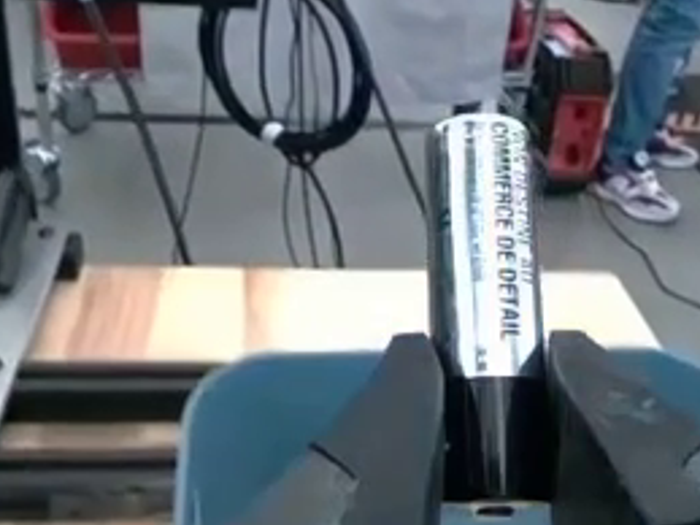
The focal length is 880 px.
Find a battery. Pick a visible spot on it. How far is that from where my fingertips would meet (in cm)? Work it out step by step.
Where the fingertips would meet: at (471, 379), depth ≈ 10.9 cm
Battery: at (490, 290), depth ≈ 10.7 cm
Forward = object depth - fingertip depth = 10.7 - 10.9 = -0.2 cm
Right of the fingertips ≈ 0.2 cm
Down from the fingertips ≈ -1.1 cm
Straight-line distance = √(forward² + right² + down²) = √((-0.2)² + 0.2² + (-1.1)²) = 1.1 cm
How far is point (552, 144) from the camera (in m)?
2.32
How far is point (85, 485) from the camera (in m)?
0.34
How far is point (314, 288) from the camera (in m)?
0.49
